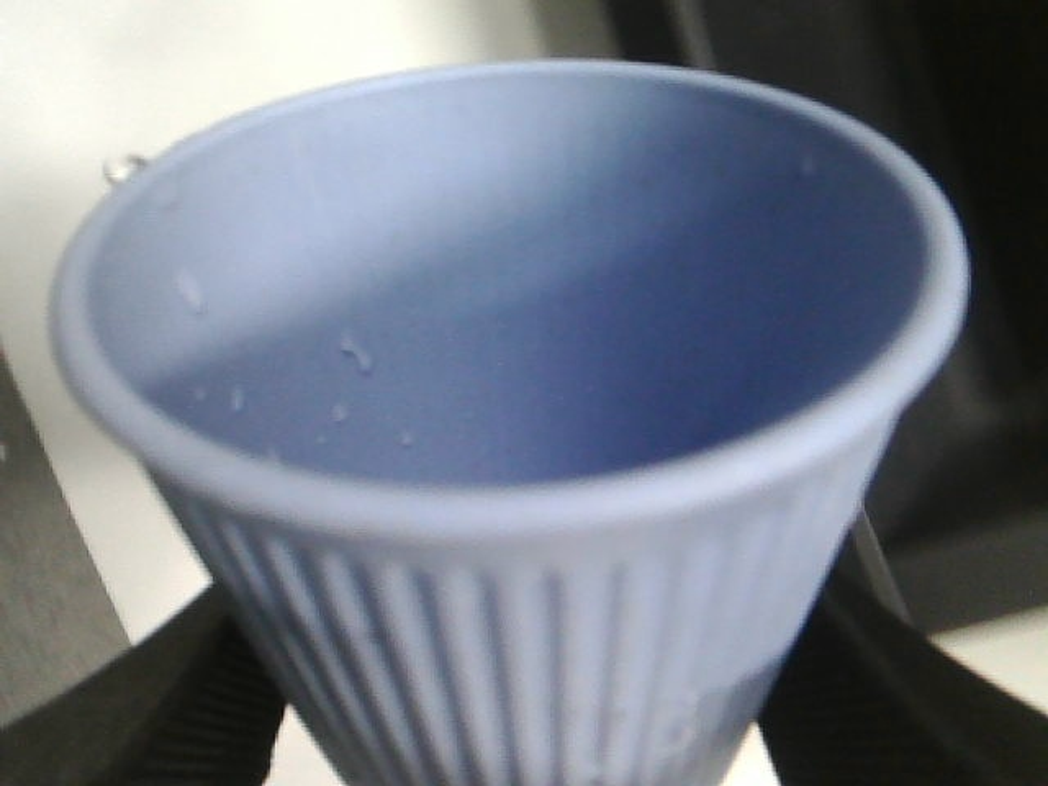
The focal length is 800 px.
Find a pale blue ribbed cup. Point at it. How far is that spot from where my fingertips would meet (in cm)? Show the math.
Where the fingertips would meet: at (534, 593), depth ~ 11.7 cm
Pale blue ribbed cup: at (511, 372), depth ~ 13.3 cm
Forward = object depth - fingertip depth = 13.3 - 11.7 = 1.6 cm
Right of the fingertips ~ -0.4 cm
Down from the fingertips ~ -3.2 cm
Straight-line distance = sqrt(forward**2 + right**2 + down**2) = sqrt(1.6**2 + (-0.4)**2 + (-3.2)**2) = 3.6 cm
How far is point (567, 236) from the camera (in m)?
0.12
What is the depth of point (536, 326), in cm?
12.9
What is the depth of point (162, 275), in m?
0.09
